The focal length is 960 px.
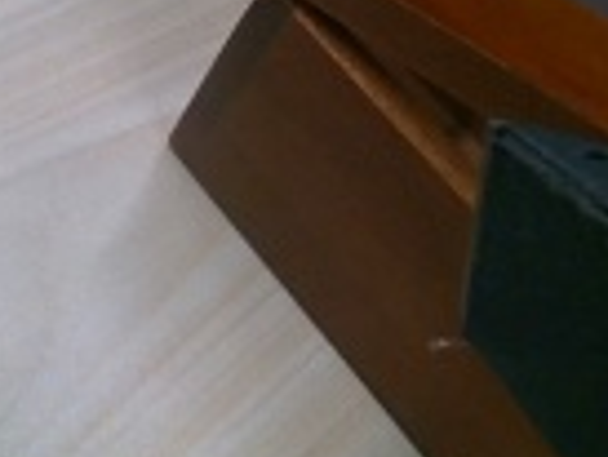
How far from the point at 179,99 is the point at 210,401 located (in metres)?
0.064

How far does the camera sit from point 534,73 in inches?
5.20

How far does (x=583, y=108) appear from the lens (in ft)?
0.422

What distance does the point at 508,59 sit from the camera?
0.133 metres

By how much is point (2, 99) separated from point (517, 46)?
0.325 feet

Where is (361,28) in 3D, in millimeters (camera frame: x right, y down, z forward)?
(8, -30, 148)

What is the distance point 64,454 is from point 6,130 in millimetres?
63

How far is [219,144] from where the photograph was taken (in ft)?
0.613

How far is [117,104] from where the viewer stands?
0.645 feet

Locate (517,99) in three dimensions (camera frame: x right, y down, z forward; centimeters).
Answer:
(2.6, -1.7, 13.4)

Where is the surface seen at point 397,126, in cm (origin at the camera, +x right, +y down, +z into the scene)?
(1.3, -1.5, 14.8)

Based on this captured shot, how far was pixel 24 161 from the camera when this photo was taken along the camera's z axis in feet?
0.594

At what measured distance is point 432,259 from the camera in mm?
164

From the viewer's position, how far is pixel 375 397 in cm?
19.3

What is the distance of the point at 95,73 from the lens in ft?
0.648
